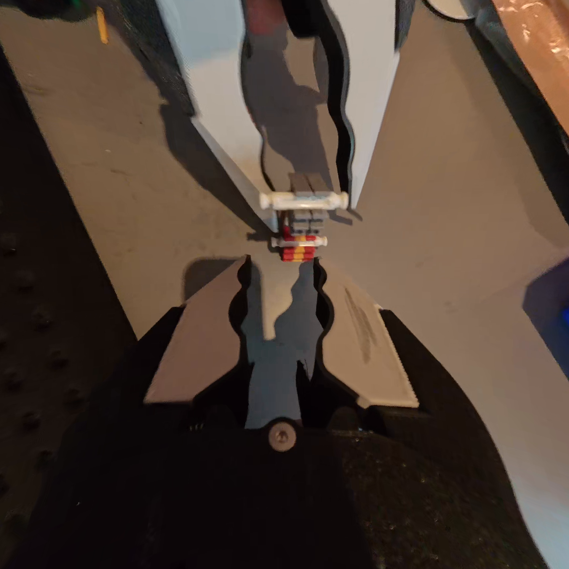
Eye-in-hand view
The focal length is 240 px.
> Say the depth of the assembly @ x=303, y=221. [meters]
0.111 meters
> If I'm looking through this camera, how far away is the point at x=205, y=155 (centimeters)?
16.2 centimeters
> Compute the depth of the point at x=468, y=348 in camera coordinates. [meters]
0.159 meters
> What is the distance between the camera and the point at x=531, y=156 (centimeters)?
17.7 centimeters
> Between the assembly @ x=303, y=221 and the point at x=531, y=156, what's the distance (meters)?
0.198 meters
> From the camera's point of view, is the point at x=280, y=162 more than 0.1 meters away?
Yes
